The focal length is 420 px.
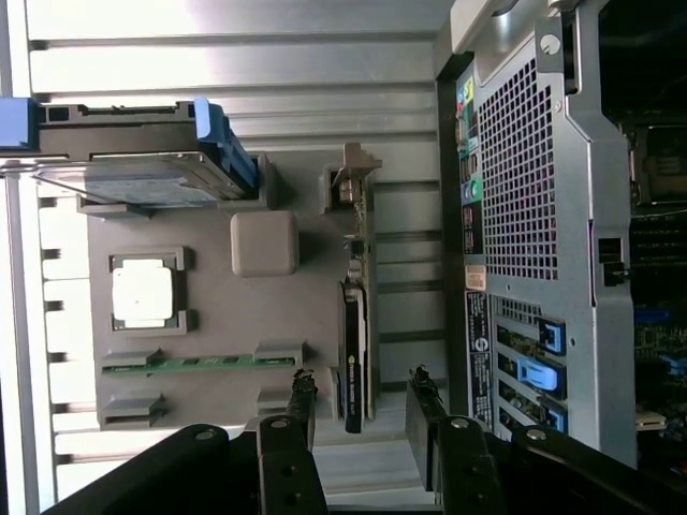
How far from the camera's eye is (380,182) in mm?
334

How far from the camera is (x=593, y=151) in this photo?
0.552ft

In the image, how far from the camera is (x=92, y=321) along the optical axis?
0.318 meters

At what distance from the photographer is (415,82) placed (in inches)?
13.14

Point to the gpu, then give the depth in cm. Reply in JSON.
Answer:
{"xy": [354, 354], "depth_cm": 25.2}

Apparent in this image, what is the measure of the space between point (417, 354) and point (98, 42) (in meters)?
0.348

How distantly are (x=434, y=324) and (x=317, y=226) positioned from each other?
12.1cm

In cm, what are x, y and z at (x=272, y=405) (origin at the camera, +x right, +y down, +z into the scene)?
(-5.1, 10.3, 30.5)

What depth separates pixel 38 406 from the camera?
32.5 centimetres

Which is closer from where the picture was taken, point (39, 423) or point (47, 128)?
point (47, 128)

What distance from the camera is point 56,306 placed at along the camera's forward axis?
32.4cm

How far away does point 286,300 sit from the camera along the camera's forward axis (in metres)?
0.326

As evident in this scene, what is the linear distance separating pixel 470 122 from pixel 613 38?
138 millimetres

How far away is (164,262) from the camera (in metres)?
0.308

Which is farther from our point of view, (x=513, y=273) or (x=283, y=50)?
(x=283, y=50)

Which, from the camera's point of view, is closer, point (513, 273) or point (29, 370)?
point (513, 273)

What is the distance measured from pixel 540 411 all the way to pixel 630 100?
25.8cm

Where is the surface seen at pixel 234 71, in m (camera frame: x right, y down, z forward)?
(-0.084, -0.149, 0.327)
